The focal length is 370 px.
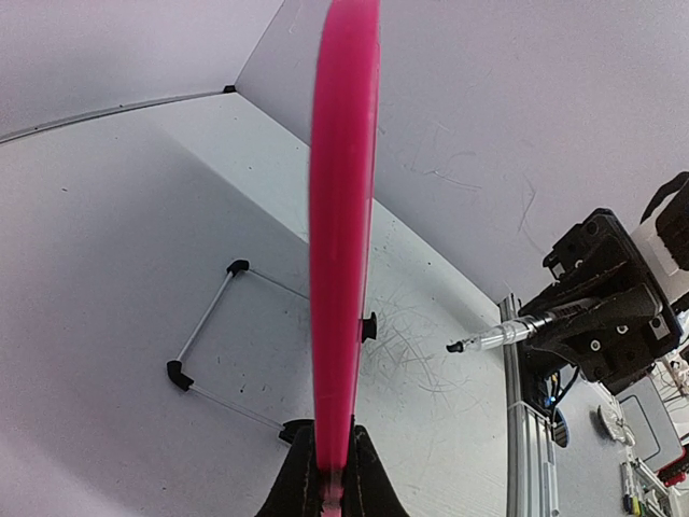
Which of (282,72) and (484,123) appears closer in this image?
(484,123)

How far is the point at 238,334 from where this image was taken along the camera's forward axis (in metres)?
0.318

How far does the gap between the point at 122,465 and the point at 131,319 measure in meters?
0.120

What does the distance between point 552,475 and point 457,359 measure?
23.6cm

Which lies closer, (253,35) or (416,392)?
(416,392)

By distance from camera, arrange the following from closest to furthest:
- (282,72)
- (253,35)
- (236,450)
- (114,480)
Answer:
1. (114,480)
2. (236,450)
3. (253,35)
4. (282,72)

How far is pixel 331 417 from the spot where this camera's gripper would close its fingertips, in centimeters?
4.1

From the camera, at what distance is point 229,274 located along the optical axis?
1.189ft

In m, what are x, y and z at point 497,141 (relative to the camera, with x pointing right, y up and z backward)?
(0.292, 0.198, -0.596)

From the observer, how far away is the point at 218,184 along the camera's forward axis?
45.2 cm

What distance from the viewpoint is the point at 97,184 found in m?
0.330

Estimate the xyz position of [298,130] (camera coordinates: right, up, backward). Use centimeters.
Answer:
(-7.5, 24.7, -72.2)

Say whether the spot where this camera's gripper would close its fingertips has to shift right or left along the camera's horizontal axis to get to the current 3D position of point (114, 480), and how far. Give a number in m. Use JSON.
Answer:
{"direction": "left", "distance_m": 0.142}

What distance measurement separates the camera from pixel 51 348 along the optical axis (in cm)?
20.4

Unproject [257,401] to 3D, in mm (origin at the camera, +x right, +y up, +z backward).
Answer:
(-64, -124, -282)

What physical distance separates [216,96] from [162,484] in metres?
0.634

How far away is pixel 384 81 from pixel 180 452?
643mm

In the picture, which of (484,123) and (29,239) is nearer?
(29,239)

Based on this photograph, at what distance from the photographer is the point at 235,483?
22.2cm

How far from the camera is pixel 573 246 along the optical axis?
21.3 centimetres

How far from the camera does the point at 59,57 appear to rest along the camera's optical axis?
1.002ft

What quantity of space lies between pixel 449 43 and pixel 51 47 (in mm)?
605

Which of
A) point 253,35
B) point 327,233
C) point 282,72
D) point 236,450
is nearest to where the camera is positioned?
point 327,233

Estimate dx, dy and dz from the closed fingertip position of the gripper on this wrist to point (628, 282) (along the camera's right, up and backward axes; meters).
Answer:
(0.161, 0.035, -0.064)

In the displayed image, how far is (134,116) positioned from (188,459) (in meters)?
0.448

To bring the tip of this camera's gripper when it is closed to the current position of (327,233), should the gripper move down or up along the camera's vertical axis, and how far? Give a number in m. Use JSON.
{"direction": "up", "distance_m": 0.054}

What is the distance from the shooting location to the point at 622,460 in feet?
1.844
